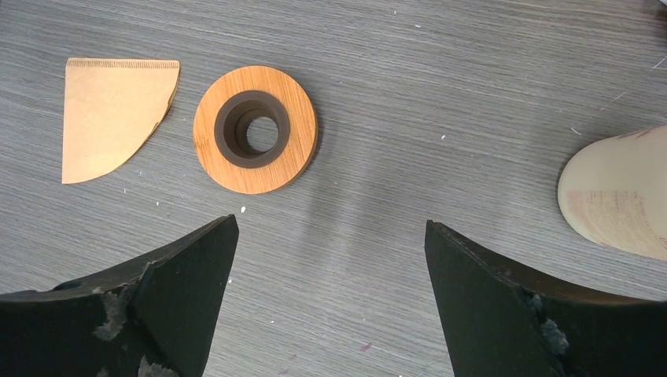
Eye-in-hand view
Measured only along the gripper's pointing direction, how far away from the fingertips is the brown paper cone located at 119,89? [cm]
Something like 18.1 centimetres.
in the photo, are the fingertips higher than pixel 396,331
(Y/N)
Y.
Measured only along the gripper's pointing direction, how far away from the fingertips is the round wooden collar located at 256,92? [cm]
Something like 14.2 centimetres.
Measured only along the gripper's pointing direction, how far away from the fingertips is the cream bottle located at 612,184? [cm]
Something like 4.0 centimetres.
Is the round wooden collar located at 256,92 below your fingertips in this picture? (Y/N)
N.
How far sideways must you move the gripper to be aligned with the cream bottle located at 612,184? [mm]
157 millimetres right.
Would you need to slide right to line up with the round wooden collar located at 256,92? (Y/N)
N
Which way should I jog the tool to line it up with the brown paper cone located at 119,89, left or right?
Left for the brown paper cone located at 119,89.
